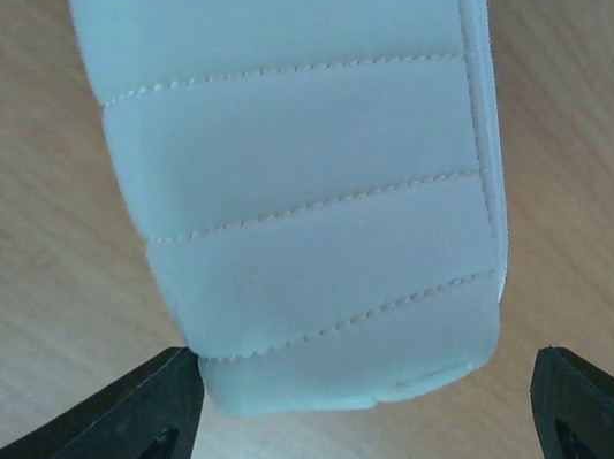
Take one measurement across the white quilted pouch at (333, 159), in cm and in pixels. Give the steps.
Real size ≈ 7.5 cm
Edge pixels: (119, 180), (500, 144)
Apparent size = sqrt((500 - 119)^2 + (180 - 144)^2) = 383 px
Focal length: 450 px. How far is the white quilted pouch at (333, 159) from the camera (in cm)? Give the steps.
Depth = focal length * real size / apparent size = 450 * 7.5 / 383 = 8.8 cm
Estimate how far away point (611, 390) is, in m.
0.072
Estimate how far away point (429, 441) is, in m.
0.154
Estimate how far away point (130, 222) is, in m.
0.127
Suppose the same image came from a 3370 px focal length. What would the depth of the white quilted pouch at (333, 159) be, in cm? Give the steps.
Depth = focal length * real size / apparent size = 3370 * 7.5 / 383 = 66.0 cm
